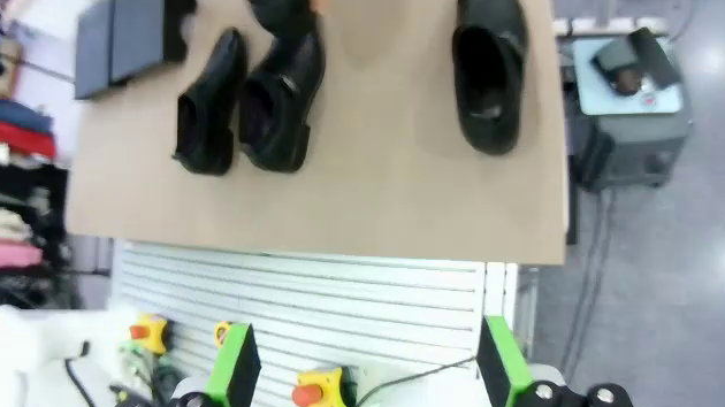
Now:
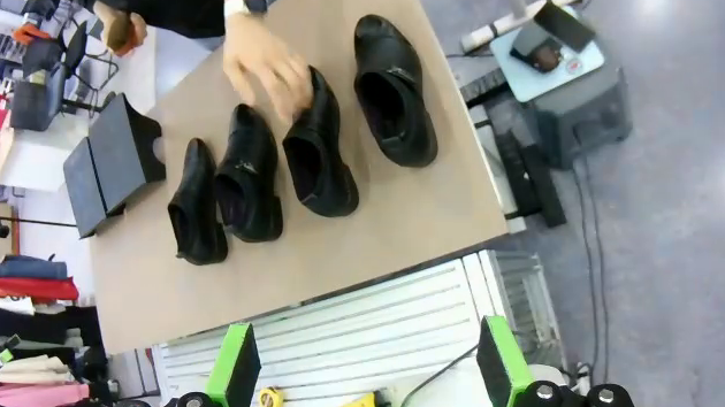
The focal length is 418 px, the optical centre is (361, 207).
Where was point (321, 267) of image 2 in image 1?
[335, 222]
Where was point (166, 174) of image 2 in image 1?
[186, 57]
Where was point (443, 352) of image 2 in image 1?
[432, 352]
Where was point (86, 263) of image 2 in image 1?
[74, 127]
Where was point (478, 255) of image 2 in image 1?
[505, 265]
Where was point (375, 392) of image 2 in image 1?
[343, 368]
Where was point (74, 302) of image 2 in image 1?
[51, 161]
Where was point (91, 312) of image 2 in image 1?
[65, 175]
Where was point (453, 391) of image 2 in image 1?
[430, 403]
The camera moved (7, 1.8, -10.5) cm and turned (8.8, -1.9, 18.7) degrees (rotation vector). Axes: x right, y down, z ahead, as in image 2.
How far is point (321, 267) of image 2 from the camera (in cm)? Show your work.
In image 1: (335, 222)
Lens distortion: small
With the camera's turn undone = (335, 222) rotated by (-8.8, 1.9, -18.7) degrees = (365, 291)
Shift in x = 365 − 321 = 44 px
Pixels from centre = 365 − 361 = 4 px
Depth = (focal length × move right − pixels from centre × move ahead) ÷ shift = (418 × 7 − 4 × (-10.5)) ÷ 44 = (2926 − (-42)) ÷ 44 = 2968 ÷ 44 = 67.5 cm
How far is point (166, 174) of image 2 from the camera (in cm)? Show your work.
In image 1: (186, 57)
Lens distortion: too large to triangulate
Estimated depth ≈ 93.2 cm
